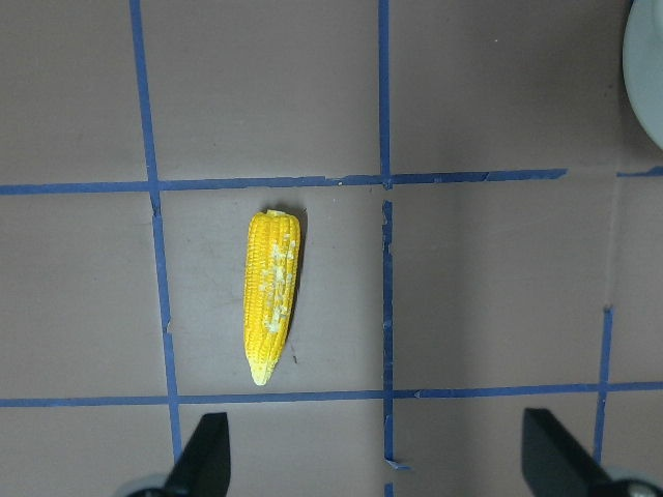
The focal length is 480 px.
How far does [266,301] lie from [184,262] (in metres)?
0.11

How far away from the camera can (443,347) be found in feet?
1.74

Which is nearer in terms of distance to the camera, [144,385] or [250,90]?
[250,90]

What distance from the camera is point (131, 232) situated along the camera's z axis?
50.5 centimetres

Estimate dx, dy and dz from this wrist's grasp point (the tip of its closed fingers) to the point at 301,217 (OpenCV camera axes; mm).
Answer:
(-46, -92, 342)

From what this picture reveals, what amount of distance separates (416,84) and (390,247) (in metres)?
0.17

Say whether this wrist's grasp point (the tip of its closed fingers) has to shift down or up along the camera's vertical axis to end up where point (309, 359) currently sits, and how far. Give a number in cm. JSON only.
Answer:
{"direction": "down", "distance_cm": 6.4}

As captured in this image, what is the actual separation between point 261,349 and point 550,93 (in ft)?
1.27

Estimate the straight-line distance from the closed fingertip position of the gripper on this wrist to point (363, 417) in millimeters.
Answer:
408

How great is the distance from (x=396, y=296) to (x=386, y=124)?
0.18 metres

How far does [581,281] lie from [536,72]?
0.730 feet

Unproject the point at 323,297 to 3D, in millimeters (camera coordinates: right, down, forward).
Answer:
(-11, 51, 520)

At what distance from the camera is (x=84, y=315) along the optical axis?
0.52 metres

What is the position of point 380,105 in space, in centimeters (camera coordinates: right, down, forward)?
(4.6, -14.6, 48.1)

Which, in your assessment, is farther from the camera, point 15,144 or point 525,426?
point 15,144

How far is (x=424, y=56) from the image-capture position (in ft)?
1.55

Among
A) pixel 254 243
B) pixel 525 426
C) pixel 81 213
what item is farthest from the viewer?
pixel 81 213

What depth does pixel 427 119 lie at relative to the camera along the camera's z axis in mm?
483

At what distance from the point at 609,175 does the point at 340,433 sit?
40.2cm

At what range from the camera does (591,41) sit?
1.540ft

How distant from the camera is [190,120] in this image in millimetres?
483

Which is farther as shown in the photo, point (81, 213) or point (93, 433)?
point (93, 433)

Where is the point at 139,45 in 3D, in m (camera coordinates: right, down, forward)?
(-0.191, -0.201, 0.469)

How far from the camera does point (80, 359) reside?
0.53m

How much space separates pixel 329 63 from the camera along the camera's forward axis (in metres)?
0.47

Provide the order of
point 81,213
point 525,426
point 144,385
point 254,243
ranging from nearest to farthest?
point 525,426
point 254,243
point 81,213
point 144,385

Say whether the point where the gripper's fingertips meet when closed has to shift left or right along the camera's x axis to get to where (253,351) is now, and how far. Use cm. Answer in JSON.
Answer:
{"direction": "left", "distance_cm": 9.5}
